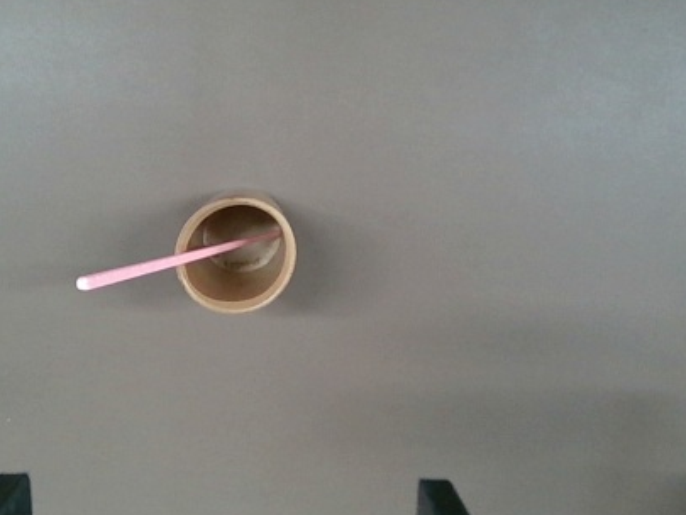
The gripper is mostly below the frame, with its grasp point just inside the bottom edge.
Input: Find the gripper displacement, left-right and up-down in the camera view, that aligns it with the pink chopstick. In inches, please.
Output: 3.2 inches left, 0.9 inches up
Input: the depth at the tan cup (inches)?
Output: about 20.0 inches
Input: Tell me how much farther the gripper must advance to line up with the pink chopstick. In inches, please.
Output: about 8.7 inches
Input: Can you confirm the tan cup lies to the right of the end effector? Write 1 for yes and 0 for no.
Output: 0
